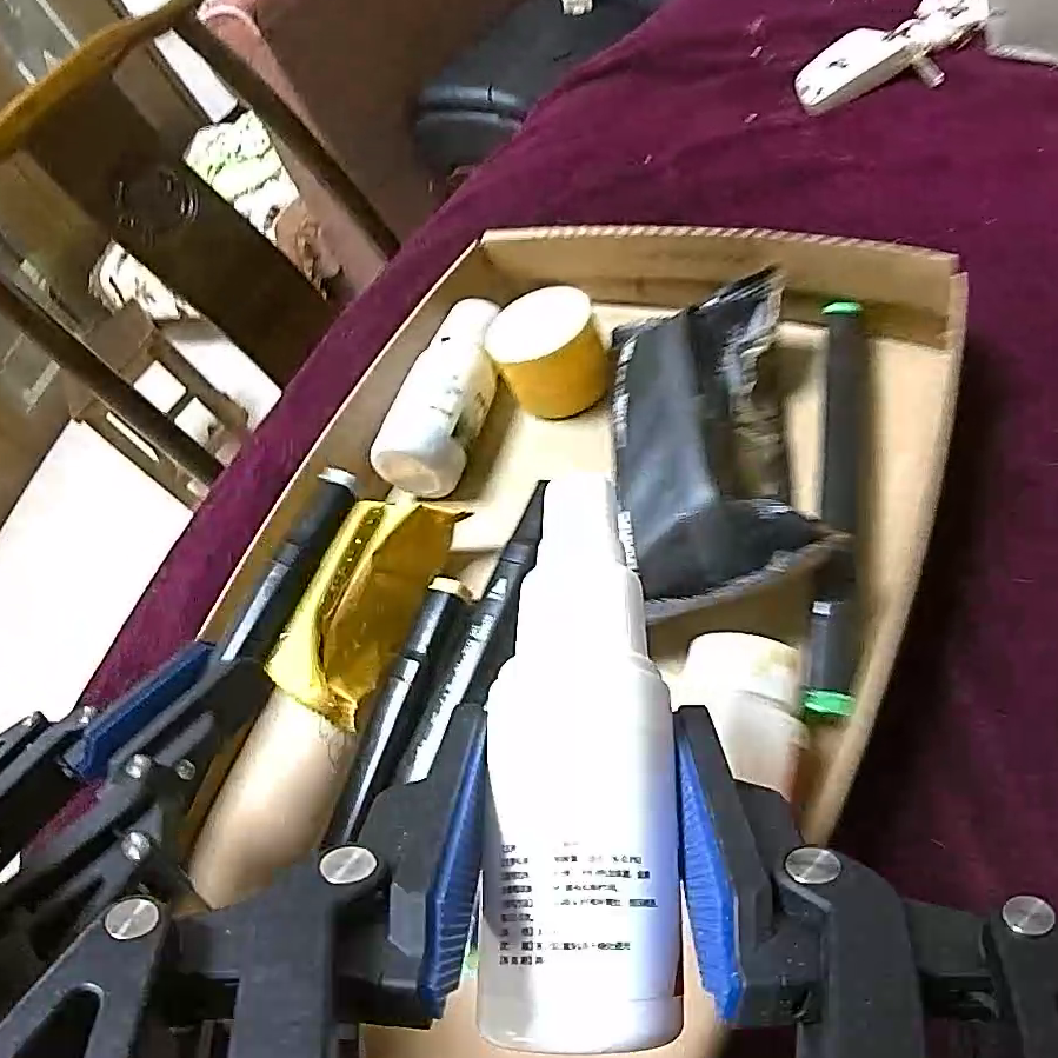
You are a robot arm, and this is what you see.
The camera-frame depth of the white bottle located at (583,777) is 9.6 cm.
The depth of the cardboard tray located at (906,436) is 20.7 cm.
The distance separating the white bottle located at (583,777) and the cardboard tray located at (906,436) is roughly 16.4 cm.
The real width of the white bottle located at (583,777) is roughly 2.7 cm.
